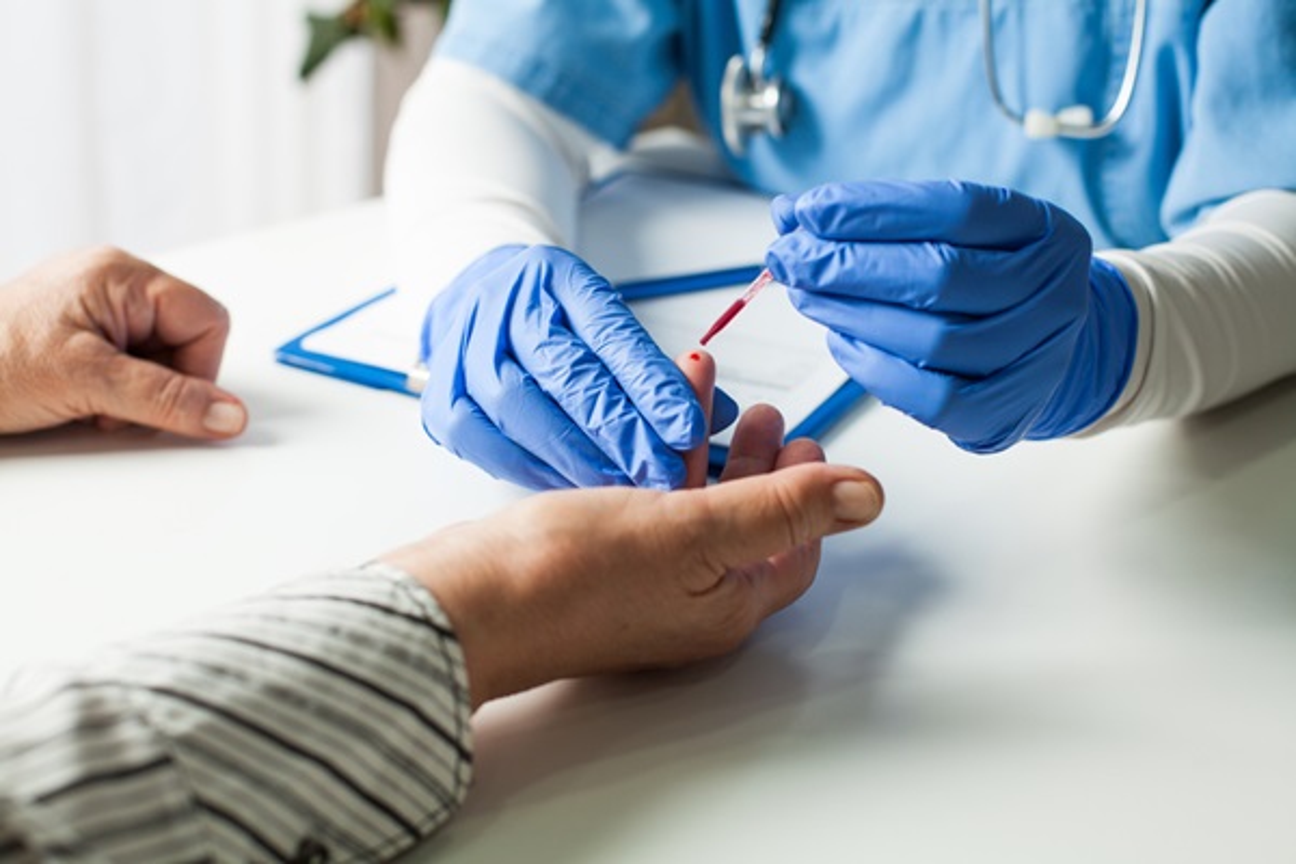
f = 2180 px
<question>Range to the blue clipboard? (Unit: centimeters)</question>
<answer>About 111.6 centimetres</answer>
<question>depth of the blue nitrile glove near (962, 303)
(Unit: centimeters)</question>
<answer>About 85.2 centimetres</answer>
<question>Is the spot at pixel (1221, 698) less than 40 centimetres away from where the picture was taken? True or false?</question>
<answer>False</answer>
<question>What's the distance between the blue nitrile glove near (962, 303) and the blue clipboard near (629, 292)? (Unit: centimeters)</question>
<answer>About 29.6 centimetres</answer>
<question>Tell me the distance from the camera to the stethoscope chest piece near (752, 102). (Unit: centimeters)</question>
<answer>About 121.4 centimetres</answer>
